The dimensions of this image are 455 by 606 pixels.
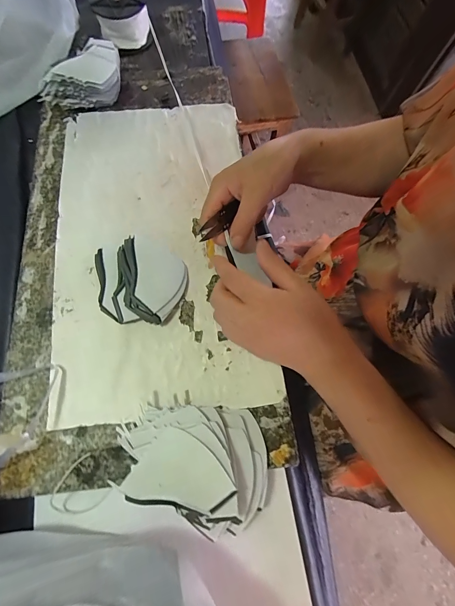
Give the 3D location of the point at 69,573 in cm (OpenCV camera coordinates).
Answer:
(-11.5, 19.4, 21.3)

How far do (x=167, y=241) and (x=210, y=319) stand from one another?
0.373 feet

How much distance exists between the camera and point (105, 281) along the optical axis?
0.339m

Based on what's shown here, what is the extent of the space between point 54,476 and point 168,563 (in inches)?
5.22

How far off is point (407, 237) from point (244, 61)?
2.756 ft

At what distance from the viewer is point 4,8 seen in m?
0.409

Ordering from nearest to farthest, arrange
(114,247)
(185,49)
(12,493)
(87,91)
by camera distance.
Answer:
(12,493)
(114,247)
(87,91)
(185,49)

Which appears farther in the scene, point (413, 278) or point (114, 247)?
point (114, 247)

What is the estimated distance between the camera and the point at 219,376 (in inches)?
12.68

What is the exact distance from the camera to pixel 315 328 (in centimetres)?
25.9

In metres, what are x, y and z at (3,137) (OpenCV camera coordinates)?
(-0.323, -0.238, 0.387)

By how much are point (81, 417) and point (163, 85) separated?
1.629 ft

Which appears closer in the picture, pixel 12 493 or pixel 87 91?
pixel 12 493

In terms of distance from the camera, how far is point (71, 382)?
0.306m

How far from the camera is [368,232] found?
1.181ft

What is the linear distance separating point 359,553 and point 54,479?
40.19 inches

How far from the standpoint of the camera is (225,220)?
315mm

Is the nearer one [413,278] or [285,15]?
[413,278]

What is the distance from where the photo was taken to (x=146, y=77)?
454 millimetres

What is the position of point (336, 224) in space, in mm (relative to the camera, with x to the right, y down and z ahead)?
(452, -337, 1276)

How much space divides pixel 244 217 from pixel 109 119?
0.301 metres

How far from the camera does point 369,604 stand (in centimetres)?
88.5

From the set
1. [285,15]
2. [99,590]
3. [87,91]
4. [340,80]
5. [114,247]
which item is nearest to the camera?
[99,590]
